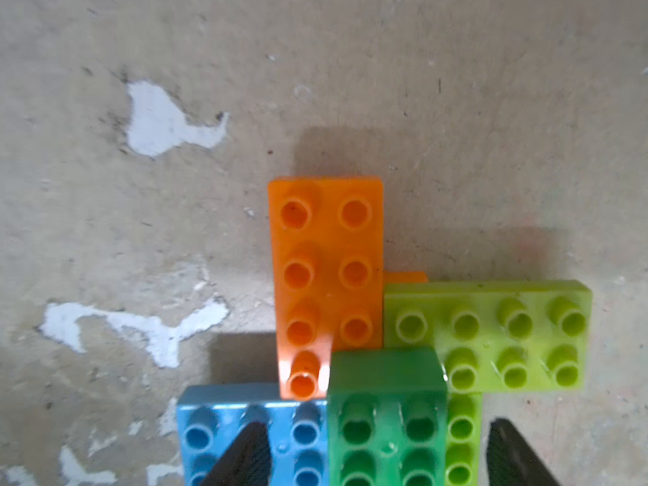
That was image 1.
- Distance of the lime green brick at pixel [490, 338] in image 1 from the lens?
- 117 mm
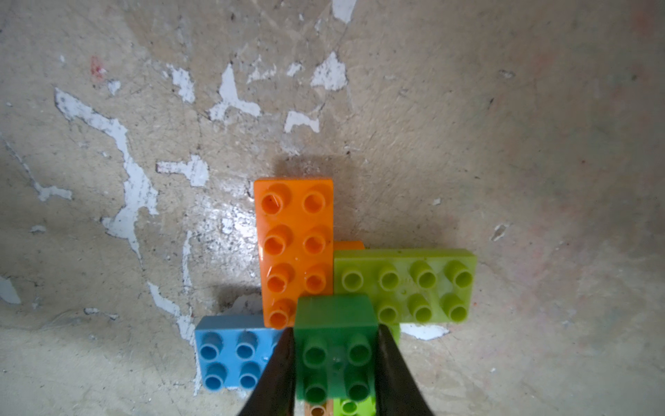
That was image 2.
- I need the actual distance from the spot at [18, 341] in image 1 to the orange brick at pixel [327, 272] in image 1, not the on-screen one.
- 111 mm
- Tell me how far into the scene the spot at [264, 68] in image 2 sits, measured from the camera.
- 100 mm
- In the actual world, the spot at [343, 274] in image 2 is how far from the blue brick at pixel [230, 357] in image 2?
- 66 mm
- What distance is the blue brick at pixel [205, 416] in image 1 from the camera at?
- 129 mm
